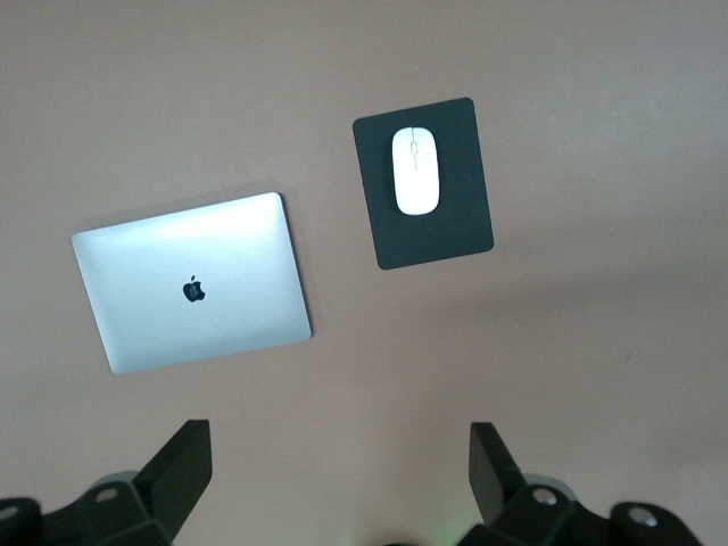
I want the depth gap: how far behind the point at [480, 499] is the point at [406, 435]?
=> Around 537 millimetres
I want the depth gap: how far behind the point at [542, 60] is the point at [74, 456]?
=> Around 107 millimetres
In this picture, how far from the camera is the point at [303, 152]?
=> Around 600 millimetres
